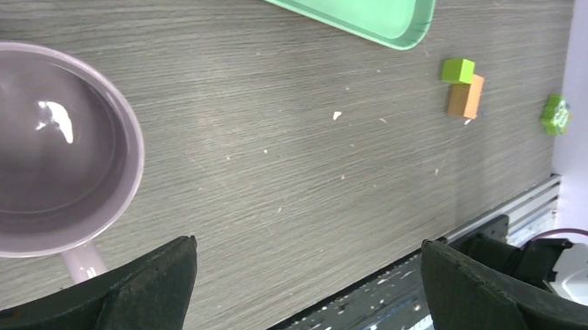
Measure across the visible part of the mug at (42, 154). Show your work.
Actual size: about 8.9 cm
Endpoints: (42, 47), (42, 255)
Size in the image = 255 - 47 = 208 px
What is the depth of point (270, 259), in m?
0.354
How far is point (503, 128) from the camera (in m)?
0.562
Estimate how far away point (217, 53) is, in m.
0.280
